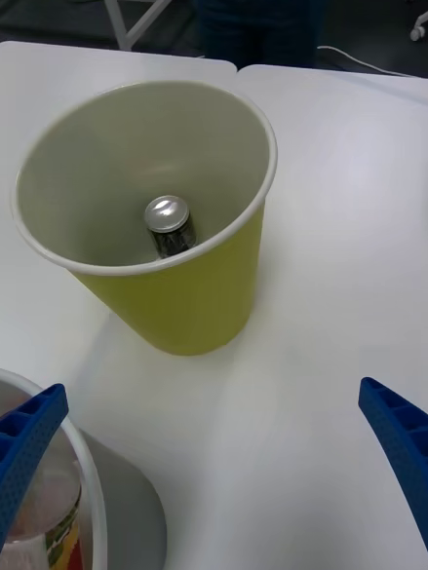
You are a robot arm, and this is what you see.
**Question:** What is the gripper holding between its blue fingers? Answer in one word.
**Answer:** Nothing

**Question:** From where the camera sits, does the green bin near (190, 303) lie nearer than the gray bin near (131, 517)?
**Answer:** No

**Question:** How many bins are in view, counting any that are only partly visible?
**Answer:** There are two bins in view.

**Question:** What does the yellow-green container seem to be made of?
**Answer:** It seems to be made of plastic.

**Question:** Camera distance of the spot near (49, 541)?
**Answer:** The spot near (49, 541) appears at a camera distance of 256 mm.

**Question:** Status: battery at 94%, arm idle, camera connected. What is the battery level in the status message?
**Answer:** 94%

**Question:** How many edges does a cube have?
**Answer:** 12 edges

